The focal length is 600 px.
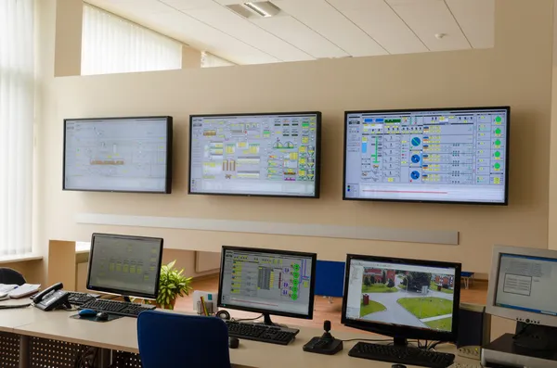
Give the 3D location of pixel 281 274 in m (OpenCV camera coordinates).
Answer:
(0.02, 0.48, 3.15)

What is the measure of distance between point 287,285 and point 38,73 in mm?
3489

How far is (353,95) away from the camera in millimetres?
4215

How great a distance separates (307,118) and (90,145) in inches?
75.7

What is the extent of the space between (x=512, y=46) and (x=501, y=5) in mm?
283

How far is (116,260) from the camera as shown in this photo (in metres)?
3.65

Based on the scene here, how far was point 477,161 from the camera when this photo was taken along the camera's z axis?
3.81 metres

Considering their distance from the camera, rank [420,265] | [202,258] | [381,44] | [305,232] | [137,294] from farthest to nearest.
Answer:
[202,258] > [381,44] > [305,232] > [137,294] > [420,265]

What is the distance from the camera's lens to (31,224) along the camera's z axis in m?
5.37

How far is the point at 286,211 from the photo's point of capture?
4.41 m

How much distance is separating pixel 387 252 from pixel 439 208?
47cm

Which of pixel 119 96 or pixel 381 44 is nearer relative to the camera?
pixel 119 96

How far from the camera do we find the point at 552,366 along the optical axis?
2373 millimetres

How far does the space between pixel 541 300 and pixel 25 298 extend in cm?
300

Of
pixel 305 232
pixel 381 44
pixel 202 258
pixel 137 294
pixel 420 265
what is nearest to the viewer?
pixel 420 265

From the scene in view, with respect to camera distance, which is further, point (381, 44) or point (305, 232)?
point (381, 44)

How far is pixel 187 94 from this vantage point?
4.74 metres

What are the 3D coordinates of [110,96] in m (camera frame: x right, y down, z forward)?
(-1.42, -0.74, 5.04)

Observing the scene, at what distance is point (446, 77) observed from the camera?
3.97 m

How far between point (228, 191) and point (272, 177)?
1.21ft

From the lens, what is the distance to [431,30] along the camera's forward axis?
654cm

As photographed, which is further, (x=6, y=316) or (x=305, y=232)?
(x=305, y=232)

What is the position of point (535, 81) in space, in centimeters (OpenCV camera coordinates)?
(162, -65, 376)
